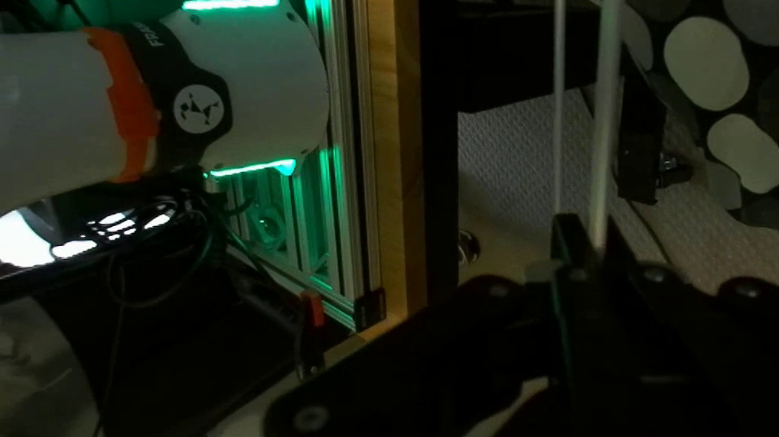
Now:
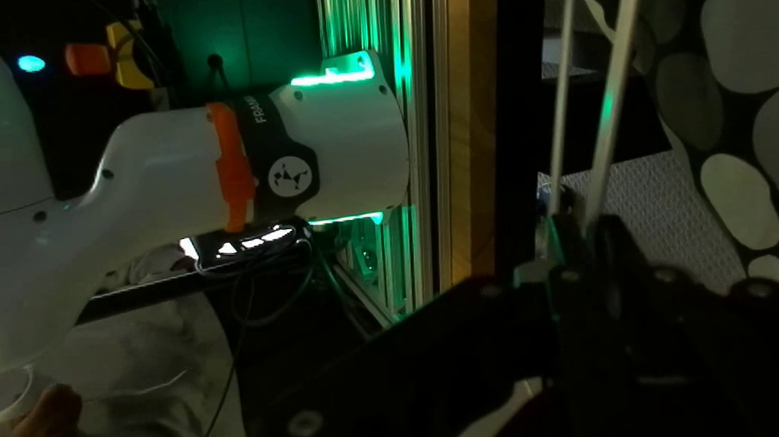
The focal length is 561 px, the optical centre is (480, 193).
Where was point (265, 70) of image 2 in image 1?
[129, 8]
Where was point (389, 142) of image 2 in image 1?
[306, 73]
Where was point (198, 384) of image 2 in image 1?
[43, 410]
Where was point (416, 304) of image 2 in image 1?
[345, 261]
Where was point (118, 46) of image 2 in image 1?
out of view
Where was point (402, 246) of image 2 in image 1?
[319, 195]
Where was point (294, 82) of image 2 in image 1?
[186, 6]
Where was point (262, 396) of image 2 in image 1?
[131, 415]
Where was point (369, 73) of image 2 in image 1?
[272, 0]
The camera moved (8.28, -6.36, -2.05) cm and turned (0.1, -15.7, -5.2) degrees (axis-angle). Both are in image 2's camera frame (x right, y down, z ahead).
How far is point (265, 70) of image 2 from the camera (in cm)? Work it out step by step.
In image 1: (129, 8)
Lens distortion: small
Without the rotation = (129, 8) rotated by (-0.1, 15.7, 5.2) degrees = (331, 9)
Parallax in x = 331 - 265 = 66 px
Pixels from centre = 331 - 480 = -149 px
Depth = (focal length × move right - pixels from centre × move ahead) / parallax = (561 × 8.28 - (-149) × (-2.05)) / 66 = (4645.08 - 305.45) / 66 = 4339.63 / 66 = 65.8 cm
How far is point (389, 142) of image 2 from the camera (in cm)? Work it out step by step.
In image 1: (306, 73)
Lens distortion: small
Without the rotation = (306, 73) rotated by (-0.1, 15.7, 5.2) degrees = (476, 71)
Parallax in x = 476 - 389 = 87 px
Pixels from centre = 476 - 480 = -4 px
Depth = (focal length × move right - pixels from centre × move ahead) / parallax = (561 × 8.28 - (-4) × (-2.05)) / 87 = (4645.08 - 8.2) / 87 = 4636.88 / 87 = 53.3 cm
